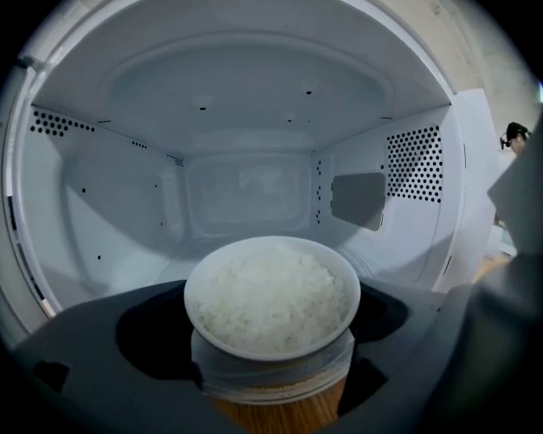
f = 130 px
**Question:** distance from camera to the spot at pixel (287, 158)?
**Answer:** 25.5 cm

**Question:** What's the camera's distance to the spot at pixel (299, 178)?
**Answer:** 26.9 cm

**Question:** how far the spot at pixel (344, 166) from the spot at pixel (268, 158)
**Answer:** 14.4 cm

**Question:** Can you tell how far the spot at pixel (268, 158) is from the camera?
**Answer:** 24.9 cm

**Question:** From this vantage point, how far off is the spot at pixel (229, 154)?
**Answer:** 23.4 cm

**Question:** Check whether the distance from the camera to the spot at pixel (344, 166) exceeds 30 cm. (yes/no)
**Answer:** No

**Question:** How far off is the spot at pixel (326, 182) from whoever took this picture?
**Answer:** 23.5 cm

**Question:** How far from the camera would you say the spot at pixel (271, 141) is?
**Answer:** 20.4 cm

